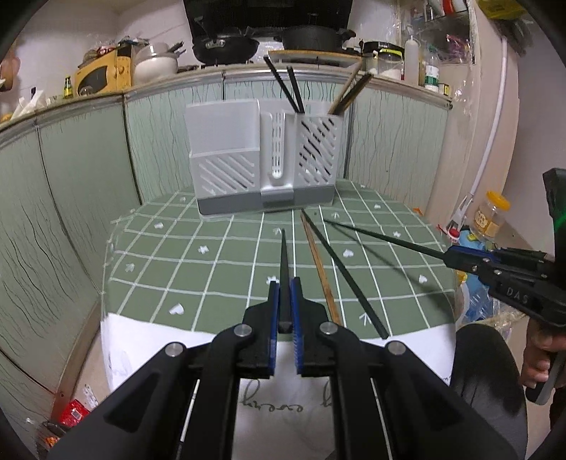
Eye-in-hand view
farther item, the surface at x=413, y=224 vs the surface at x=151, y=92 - The surface at x=151, y=92
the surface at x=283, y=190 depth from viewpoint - 34.7 cm
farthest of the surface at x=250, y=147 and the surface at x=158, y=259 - The surface at x=250, y=147
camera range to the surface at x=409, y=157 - 73.3 cm
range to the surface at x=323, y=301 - 21.7 cm
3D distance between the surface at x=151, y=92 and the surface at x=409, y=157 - 104.0 cm
